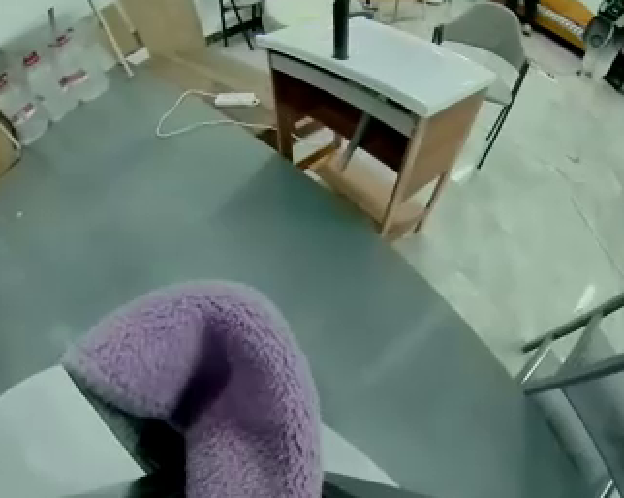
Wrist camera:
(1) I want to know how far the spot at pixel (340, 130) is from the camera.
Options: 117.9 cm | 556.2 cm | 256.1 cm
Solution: 117.9 cm
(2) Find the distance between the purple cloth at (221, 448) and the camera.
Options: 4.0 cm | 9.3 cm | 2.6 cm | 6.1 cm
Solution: 6.1 cm
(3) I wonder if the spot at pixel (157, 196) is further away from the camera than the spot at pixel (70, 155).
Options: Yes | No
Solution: No
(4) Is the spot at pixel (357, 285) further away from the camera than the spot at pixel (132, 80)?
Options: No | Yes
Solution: No
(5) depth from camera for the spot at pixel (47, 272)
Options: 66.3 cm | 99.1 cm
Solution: 99.1 cm
